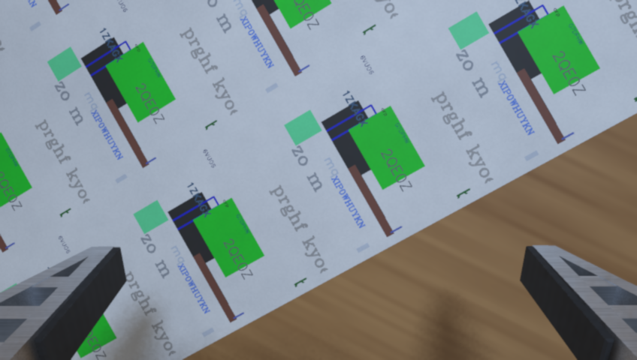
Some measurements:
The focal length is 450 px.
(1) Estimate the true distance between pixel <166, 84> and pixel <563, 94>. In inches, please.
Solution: Roughly 5.4 inches in a straight line.
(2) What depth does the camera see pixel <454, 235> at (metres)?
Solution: Pixel <454, 235> sits about 0.154 metres away.
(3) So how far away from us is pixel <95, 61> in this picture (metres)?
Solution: Around 0.164 metres.
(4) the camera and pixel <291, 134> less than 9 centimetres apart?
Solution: no
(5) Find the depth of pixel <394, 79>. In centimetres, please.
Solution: About 15.4 centimetres from the camera.
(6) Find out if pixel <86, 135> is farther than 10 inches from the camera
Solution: no
